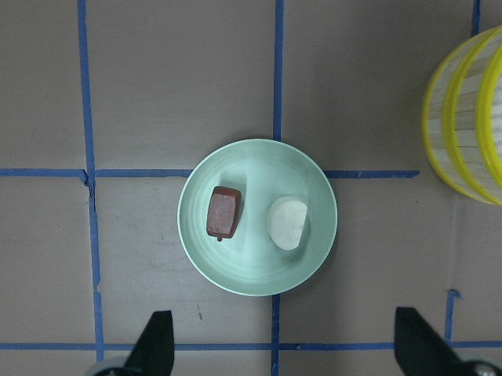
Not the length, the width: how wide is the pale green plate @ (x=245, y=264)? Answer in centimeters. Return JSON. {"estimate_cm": 19.7}
